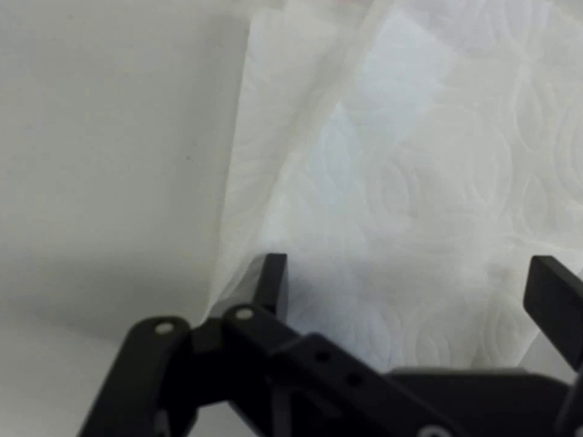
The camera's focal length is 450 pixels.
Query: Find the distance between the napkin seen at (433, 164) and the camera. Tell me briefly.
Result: That's 0.176 m.
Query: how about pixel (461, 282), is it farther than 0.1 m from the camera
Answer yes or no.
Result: yes
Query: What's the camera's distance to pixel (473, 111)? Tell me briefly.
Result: Its depth is about 0.171 m.
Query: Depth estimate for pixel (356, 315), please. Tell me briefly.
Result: Depth: 0.191 m.
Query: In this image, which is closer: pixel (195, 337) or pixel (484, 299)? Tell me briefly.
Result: Pixel (195, 337) is nearer.
